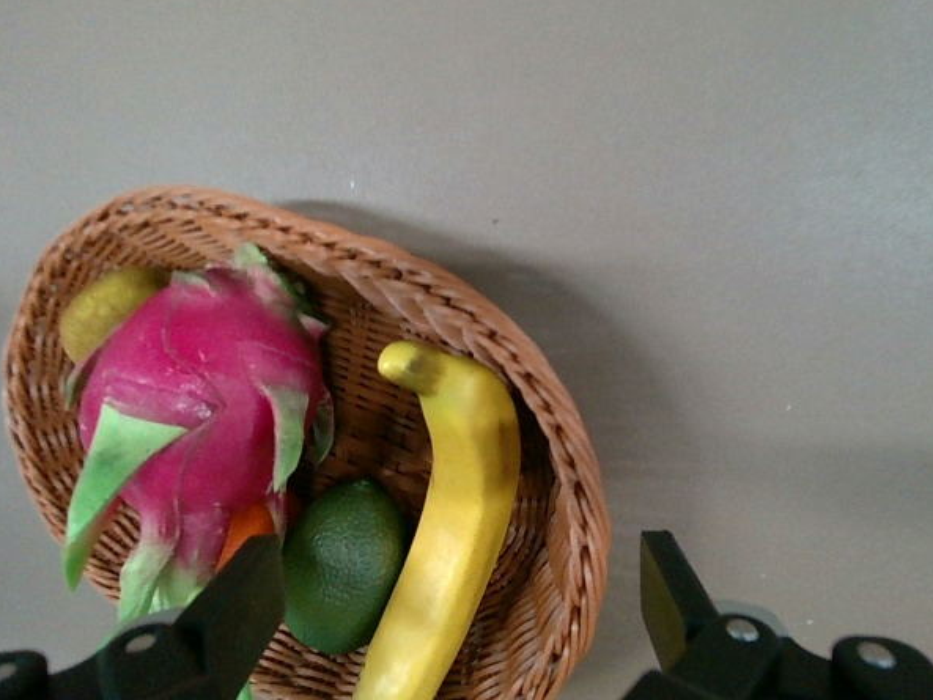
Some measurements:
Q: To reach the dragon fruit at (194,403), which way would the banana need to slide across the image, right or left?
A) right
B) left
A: B
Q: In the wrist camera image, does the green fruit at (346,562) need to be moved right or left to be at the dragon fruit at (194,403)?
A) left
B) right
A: A
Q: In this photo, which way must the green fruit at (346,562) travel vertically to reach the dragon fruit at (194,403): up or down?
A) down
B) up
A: B
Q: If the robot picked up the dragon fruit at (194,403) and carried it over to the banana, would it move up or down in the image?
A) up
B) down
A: B
